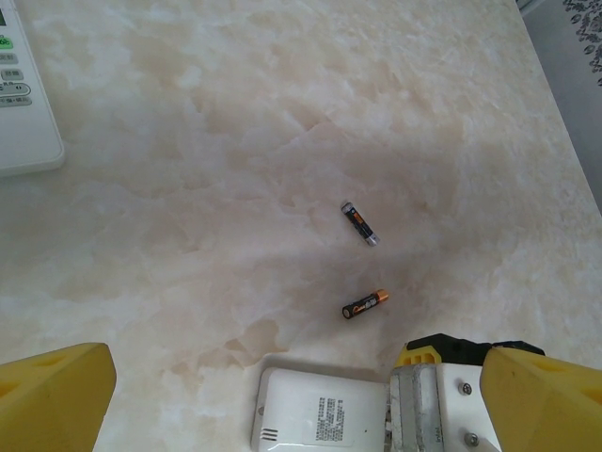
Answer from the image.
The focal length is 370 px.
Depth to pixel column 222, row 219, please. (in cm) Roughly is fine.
27 centimeters.

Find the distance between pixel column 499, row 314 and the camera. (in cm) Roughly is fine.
38 centimeters.

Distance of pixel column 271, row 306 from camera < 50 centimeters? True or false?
True.

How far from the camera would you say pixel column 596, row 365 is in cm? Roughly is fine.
44 centimeters.

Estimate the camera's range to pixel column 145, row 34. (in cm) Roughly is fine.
28 centimeters.

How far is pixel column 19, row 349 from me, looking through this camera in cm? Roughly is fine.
19 centimeters.

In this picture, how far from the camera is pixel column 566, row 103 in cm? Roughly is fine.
65 centimeters.

